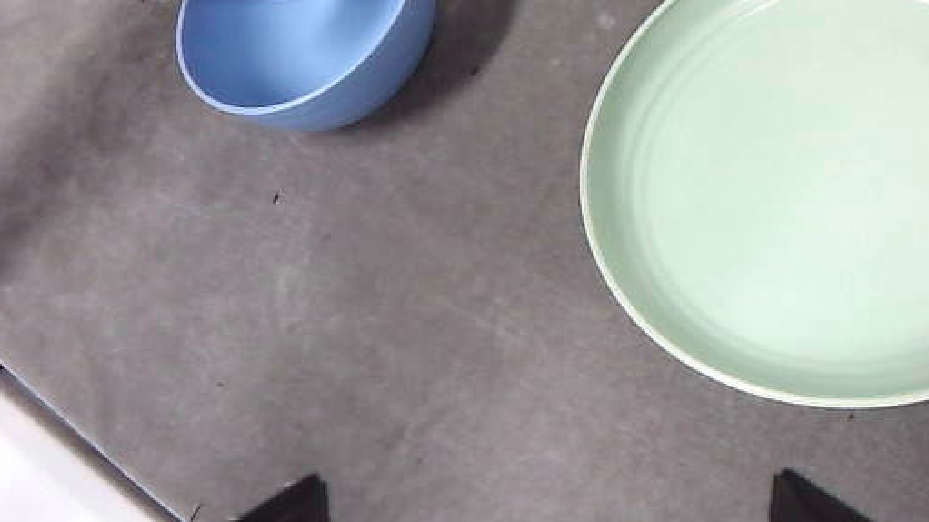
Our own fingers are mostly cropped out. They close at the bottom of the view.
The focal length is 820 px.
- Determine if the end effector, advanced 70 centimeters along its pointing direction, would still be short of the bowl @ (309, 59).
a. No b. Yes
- a.
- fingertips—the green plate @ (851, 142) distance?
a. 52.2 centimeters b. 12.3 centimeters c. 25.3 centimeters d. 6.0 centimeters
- c.
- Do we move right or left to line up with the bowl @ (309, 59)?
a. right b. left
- b.
